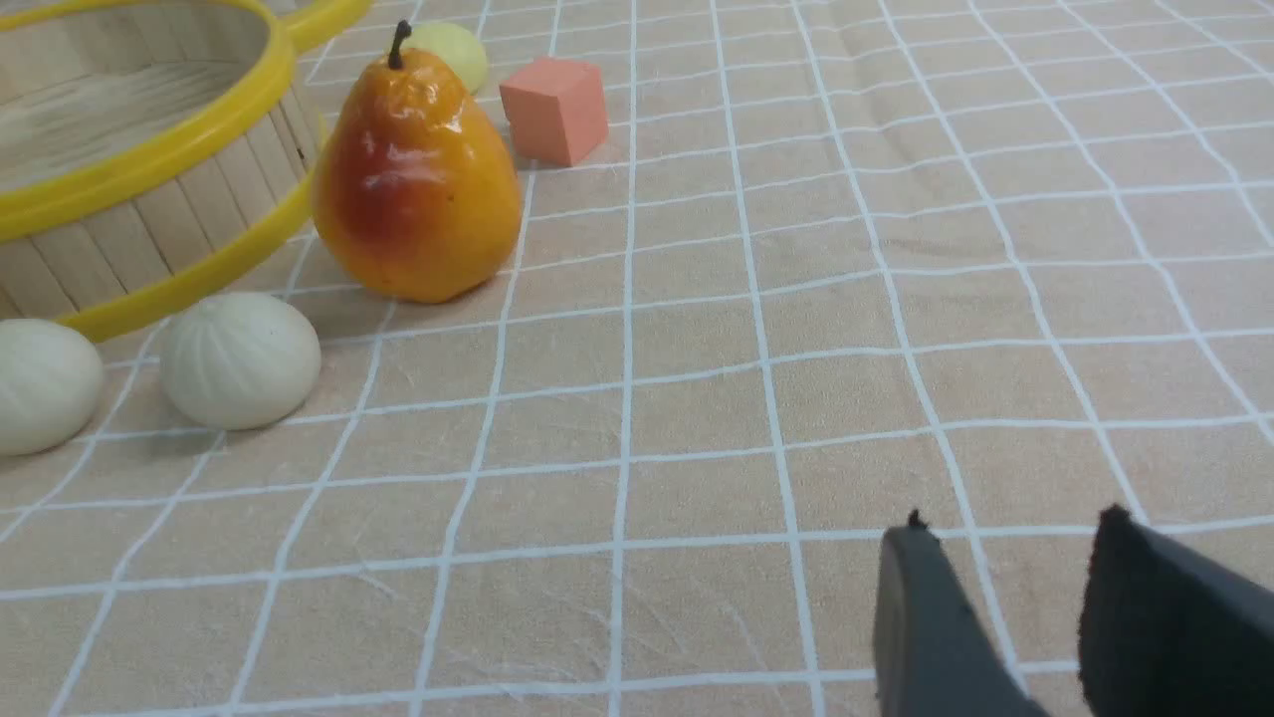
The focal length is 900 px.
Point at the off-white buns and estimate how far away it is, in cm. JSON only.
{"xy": [39, 382], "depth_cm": 31.8}
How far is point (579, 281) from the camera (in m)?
0.367
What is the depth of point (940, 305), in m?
0.327
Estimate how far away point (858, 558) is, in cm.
25.5
